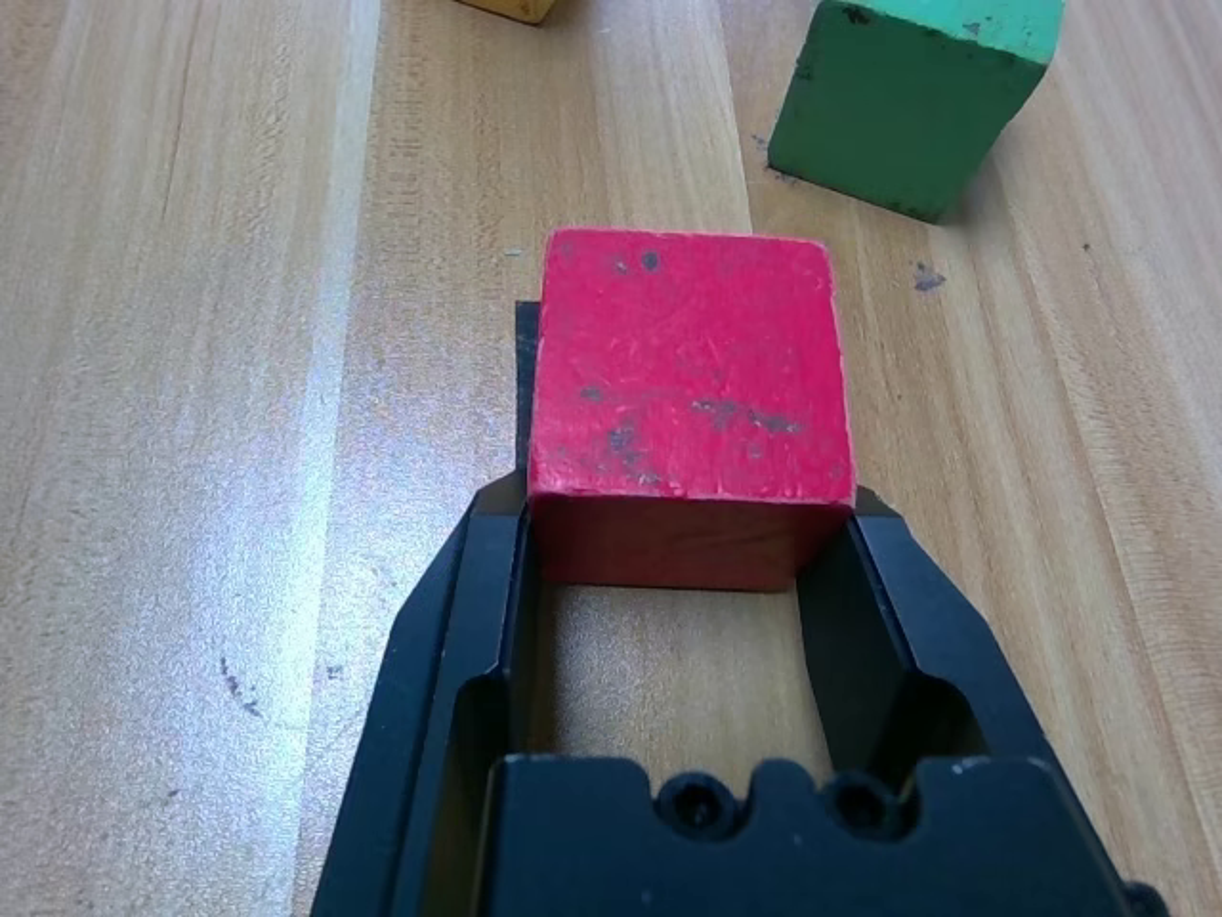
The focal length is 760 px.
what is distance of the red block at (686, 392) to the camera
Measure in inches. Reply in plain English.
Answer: The z-distance from the camera to the red block at (686, 392) is 3.8 inches.
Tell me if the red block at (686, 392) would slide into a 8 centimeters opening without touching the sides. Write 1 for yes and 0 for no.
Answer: 1
